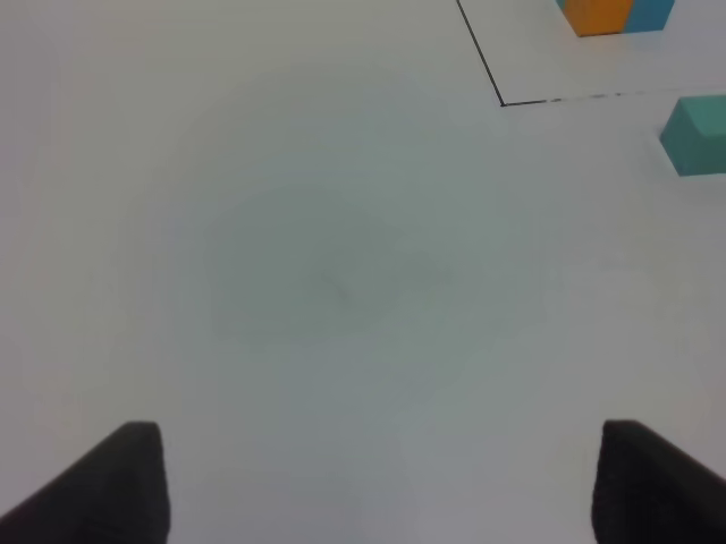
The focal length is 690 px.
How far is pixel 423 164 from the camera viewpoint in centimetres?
49.6

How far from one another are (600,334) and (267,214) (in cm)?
22.7

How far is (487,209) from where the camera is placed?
47.2 cm

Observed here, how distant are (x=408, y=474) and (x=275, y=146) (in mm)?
260

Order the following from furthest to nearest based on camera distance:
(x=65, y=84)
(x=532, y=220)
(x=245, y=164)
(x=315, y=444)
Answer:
(x=65, y=84) > (x=245, y=164) > (x=532, y=220) > (x=315, y=444)

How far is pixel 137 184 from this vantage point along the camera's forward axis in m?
0.485

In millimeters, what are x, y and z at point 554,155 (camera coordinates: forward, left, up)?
(502, -139, 82)

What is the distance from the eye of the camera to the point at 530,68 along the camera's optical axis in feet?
1.837

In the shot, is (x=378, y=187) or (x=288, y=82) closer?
(x=378, y=187)

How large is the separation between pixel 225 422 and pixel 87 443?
0.237 ft

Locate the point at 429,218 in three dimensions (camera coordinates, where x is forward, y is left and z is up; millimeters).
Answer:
(467, -46, 34)

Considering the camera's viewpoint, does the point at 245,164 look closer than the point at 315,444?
No

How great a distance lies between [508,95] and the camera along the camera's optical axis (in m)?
0.540

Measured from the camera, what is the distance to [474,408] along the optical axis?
1.263ft

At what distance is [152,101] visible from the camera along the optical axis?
53.6cm

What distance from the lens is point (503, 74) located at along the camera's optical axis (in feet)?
1.823

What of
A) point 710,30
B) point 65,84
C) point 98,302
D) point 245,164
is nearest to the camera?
point 98,302

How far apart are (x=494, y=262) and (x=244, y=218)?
0.169 metres

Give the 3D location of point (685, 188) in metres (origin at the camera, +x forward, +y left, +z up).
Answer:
(0.482, -0.224, 0.055)

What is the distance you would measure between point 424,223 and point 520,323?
0.310 ft

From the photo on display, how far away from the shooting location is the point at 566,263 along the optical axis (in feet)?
1.456

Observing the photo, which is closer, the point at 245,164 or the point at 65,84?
the point at 245,164

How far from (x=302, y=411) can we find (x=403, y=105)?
0.263m
